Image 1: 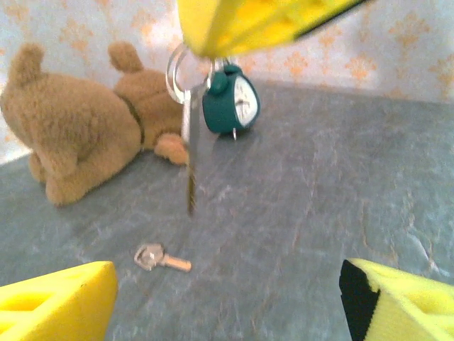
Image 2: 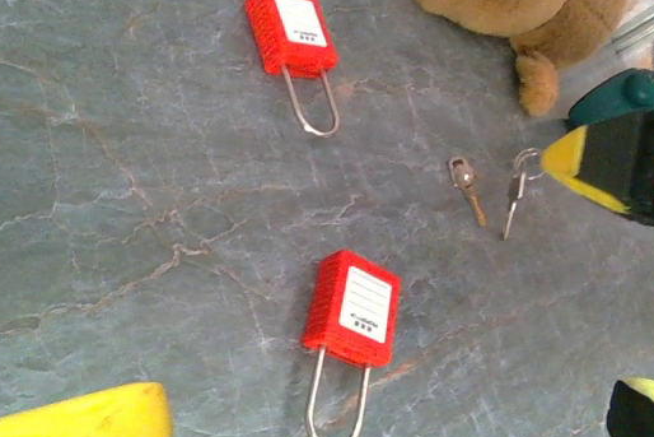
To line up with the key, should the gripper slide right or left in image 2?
Right.
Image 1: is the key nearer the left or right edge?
Left.
